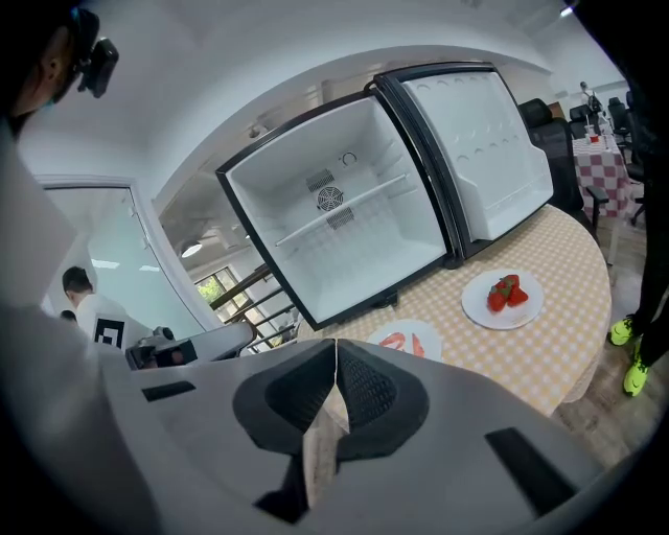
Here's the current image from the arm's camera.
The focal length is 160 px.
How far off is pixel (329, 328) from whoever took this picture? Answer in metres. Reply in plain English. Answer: The depth is 0.451 meters.
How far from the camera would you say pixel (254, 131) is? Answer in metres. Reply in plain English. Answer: It's roughly 2.076 meters from the lens.
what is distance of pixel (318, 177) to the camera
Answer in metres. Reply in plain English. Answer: 0.492 meters from the camera.
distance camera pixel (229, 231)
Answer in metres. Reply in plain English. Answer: Depth: 3.596 meters.
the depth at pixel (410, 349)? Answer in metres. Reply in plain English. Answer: It's roughly 0.254 meters from the lens.
